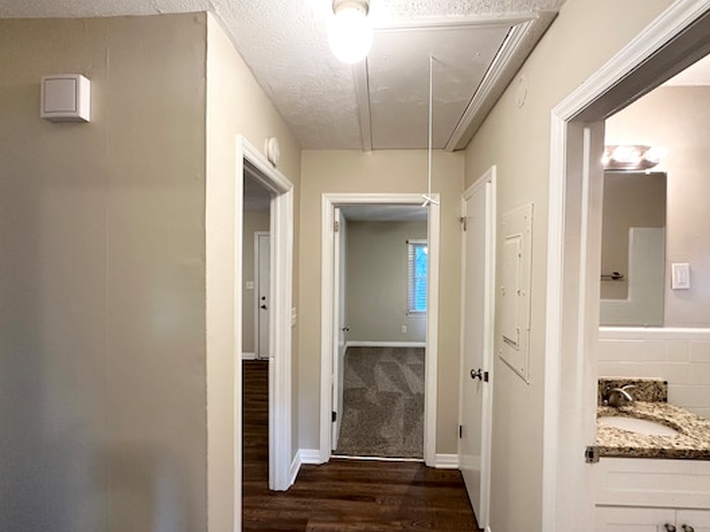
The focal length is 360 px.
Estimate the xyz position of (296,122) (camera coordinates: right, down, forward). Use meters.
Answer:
(-0.36, -0.87, 2.21)

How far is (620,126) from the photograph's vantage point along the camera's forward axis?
1783 mm

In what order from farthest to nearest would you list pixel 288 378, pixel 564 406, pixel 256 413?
1. pixel 256 413
2. pixel 288 378
3. pixel 564 406

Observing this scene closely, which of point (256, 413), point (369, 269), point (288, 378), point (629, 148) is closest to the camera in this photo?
point (629, 148)

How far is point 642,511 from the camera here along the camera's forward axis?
1.24m

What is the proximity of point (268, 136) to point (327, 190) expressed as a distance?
33.0 inches

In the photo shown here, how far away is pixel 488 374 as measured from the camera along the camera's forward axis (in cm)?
196

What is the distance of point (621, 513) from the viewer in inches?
49.1

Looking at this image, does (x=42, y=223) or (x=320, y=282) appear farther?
(x=320, y=282)

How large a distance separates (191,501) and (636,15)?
1.92m

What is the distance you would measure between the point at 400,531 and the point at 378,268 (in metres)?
4.64

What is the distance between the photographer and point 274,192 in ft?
7.40

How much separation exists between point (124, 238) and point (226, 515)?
1.12m

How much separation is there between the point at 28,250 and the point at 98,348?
43cm

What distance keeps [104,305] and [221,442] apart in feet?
2.14

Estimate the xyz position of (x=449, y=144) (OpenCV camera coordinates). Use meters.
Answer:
(0.65, -0.83, 2.48)

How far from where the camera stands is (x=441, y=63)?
155 cm

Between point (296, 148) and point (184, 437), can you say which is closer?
point (184, 437)

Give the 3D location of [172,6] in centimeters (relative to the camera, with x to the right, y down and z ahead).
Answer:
(-61, -87, 123)

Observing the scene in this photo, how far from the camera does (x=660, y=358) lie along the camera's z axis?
1694 millimetres

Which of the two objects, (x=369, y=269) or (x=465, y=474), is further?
(x=369, y=269)

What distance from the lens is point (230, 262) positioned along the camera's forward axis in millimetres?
1463

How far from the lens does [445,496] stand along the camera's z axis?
7.50 ft
